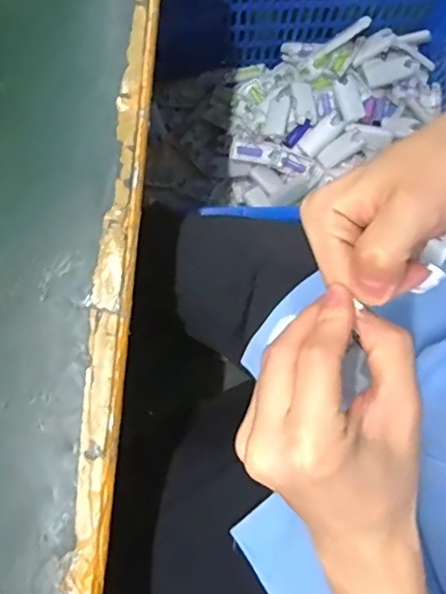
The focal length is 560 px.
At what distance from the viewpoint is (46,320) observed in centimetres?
43.6

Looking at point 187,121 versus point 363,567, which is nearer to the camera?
point 363,567

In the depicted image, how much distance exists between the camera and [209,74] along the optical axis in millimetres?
1089

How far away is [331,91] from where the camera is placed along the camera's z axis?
102.9cm

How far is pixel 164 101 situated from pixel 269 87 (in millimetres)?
214

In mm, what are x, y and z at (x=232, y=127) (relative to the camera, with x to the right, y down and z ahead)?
(18, -341, 1089)

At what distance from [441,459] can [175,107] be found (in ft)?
2.85

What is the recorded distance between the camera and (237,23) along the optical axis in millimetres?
990

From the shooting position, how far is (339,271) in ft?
0.89

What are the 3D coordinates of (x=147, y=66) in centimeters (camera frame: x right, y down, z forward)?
(-6.6, -20.2, 46.7)

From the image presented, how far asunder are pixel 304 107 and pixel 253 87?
14.0 cm

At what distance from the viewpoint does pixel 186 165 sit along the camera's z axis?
1.14 m

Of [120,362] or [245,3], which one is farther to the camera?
[245,3]

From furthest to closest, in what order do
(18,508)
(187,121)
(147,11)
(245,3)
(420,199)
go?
1. (187,121)
2. (245,3)
3. (147,11)
4. (18,508)
5. (420,199)

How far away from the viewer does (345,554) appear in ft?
0.90

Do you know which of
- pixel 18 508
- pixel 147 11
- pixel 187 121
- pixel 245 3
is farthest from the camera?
pixel 187 121

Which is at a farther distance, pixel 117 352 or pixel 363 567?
pixel 117 352

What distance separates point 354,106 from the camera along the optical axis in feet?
3.34

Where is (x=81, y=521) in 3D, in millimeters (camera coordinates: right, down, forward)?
(-105, 164, 418)

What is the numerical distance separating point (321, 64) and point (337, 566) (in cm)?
98.1

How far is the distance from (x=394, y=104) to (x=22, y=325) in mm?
869

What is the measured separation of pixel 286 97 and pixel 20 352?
78.2cm

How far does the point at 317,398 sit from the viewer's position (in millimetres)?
238
